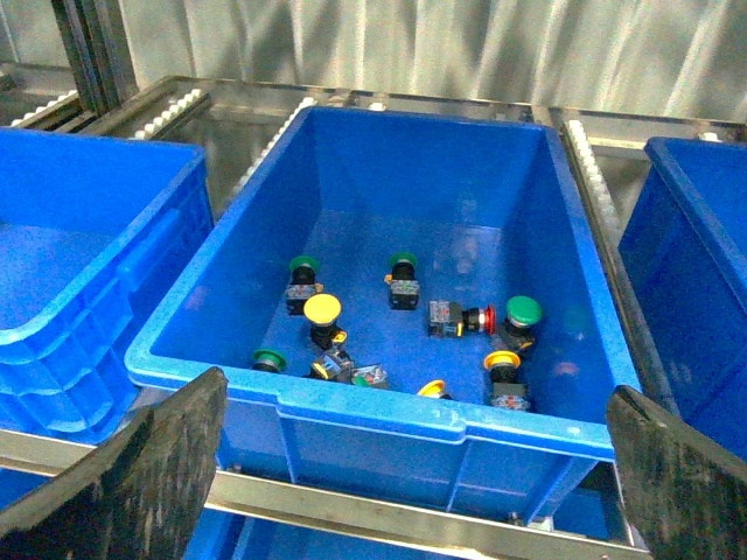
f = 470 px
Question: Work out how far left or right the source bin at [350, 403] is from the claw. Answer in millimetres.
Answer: 23 mm to the left.

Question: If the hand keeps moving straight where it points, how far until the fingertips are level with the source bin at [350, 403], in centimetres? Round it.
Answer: 14 cm.

